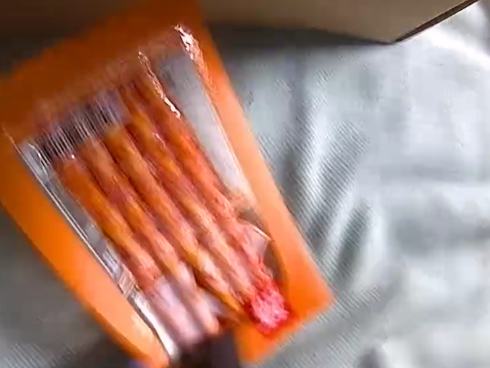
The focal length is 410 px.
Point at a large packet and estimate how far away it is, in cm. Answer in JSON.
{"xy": [115, 146], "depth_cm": 8.8}
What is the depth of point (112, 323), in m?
0.095
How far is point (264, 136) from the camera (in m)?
0.119
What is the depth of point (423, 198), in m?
0.129
